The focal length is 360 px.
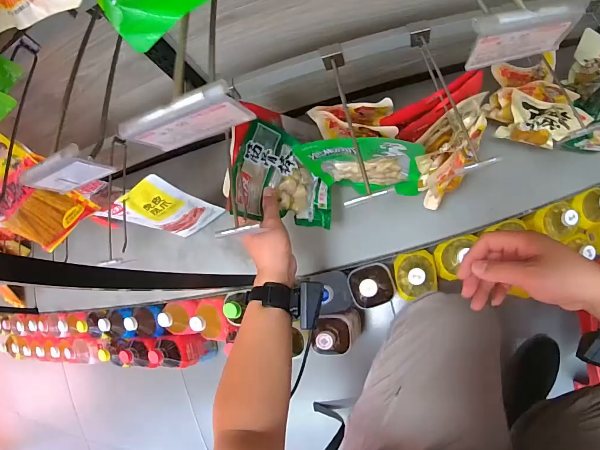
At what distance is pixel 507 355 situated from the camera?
67.8cm

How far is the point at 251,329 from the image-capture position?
466 mm

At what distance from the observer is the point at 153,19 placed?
0.183 metres

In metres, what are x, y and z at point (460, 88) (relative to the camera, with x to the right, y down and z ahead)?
(0.218, -0.183, 0.435)

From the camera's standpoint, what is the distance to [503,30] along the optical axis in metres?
0.124

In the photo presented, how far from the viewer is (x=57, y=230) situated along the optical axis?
516mm

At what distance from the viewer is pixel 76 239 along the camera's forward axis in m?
0.756

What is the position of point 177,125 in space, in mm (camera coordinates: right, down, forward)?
(-62, -47, 170)

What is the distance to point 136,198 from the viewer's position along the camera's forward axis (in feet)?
1.901

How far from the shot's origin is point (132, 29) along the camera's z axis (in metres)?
0.185

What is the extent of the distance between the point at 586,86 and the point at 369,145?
41.5 centimetres

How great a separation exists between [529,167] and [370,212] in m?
0.329

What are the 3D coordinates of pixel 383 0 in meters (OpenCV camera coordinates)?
(0.105, -0.297, 0.407)

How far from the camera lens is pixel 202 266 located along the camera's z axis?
814mm
